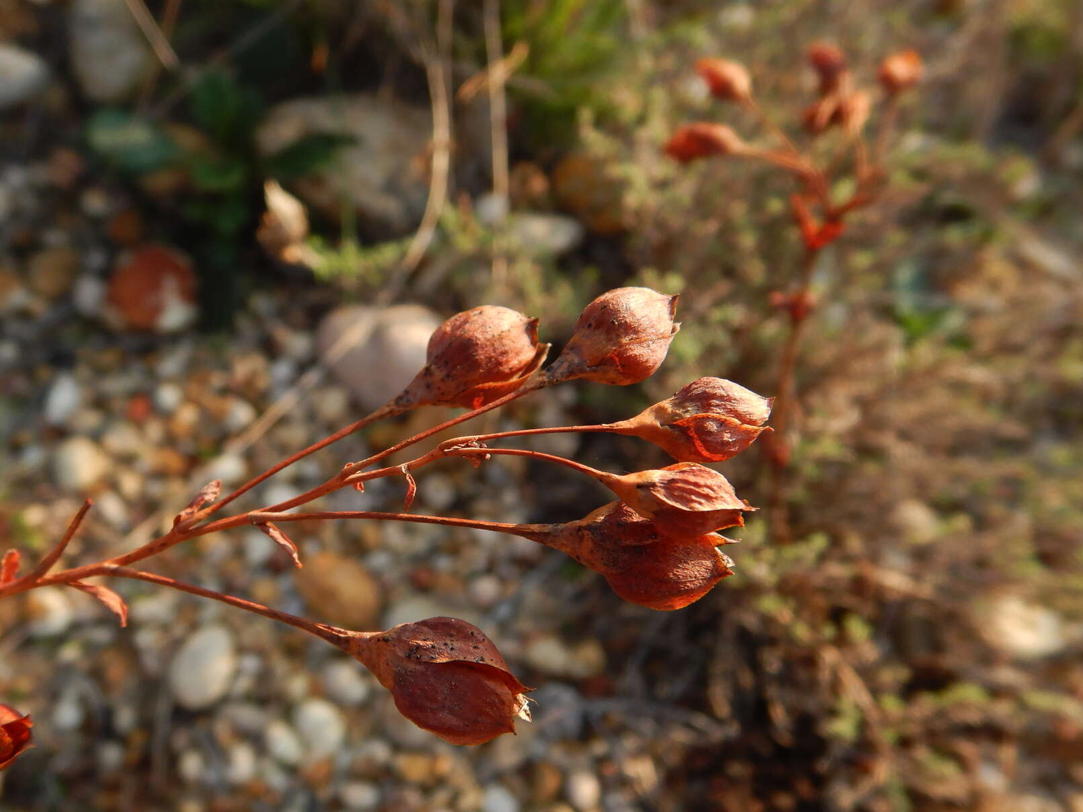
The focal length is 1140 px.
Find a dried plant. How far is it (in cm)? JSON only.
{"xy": [814, 183], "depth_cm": 10.1}
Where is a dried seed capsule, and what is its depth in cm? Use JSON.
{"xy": [642, 556], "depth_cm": 6.9}
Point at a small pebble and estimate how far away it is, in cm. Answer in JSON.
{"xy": [204, 667], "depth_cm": 13.2}
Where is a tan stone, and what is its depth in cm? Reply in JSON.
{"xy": [340, 591], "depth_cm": 13.6}
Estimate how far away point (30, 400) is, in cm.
15.1
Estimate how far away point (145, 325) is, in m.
0.153
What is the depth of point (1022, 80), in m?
0.202
